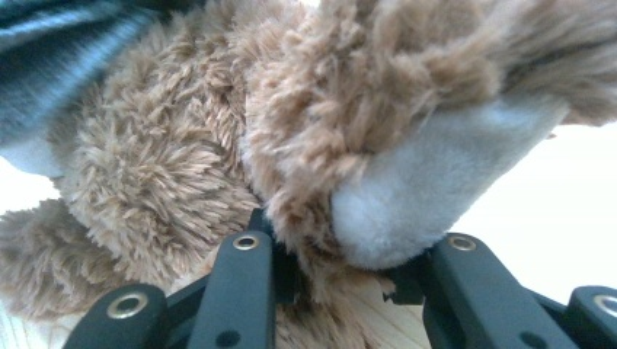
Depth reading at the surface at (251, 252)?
0.070 meters

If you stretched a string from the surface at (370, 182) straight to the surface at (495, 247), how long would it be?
0.094 meters

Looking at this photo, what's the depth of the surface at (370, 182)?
0.064 meters

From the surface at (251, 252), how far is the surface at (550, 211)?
0.130 meters

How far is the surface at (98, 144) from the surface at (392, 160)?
0.090 meters

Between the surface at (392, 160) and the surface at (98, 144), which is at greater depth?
the surface at (98, 144)

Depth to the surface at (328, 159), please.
0.067 meters

